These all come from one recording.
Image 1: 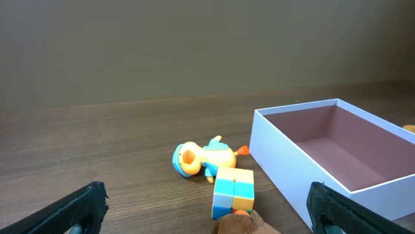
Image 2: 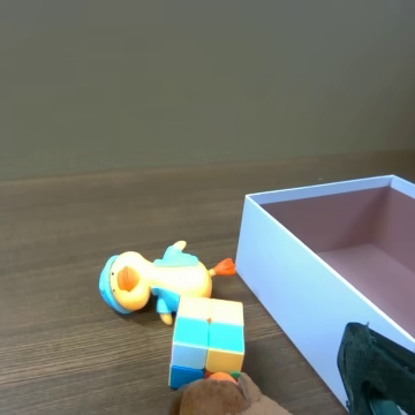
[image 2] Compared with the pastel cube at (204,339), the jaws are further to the left in the image.
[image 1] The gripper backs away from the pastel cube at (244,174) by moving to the left.
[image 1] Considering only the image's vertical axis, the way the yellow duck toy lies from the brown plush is up.
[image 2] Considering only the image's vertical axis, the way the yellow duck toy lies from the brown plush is up.
